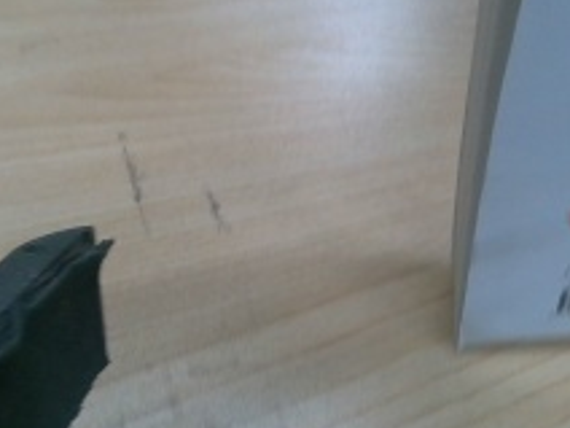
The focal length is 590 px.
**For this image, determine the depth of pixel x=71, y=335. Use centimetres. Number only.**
8.0

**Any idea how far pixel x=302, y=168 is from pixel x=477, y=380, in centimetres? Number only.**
8.4

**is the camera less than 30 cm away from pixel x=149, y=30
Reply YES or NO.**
YES.

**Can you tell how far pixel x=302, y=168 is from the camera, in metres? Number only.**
0.192

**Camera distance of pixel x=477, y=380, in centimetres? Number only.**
15.3

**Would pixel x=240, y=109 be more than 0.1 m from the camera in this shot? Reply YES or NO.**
YES.

